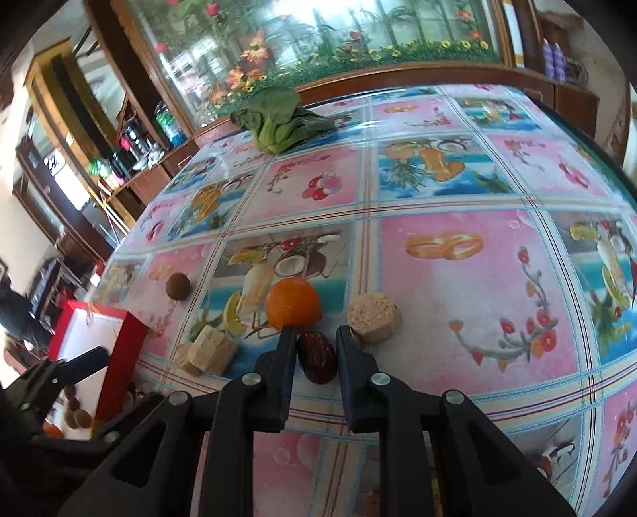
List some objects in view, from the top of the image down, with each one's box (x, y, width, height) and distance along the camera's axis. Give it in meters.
green leafy vegetable: [231, 87, 103, 67], 0.292 m
beige round candy: [166, 272, 25, 29], 0.194 m
orange tangerine: [264, 277, 57, 53], 0.129 m
beige round candy: [347, 293, 54, 51], 0.122 m
beige candy block: [188, 325, 50, 50], 0.134 m
beige candy block: [174, 342, 27, 34], 0.147 m

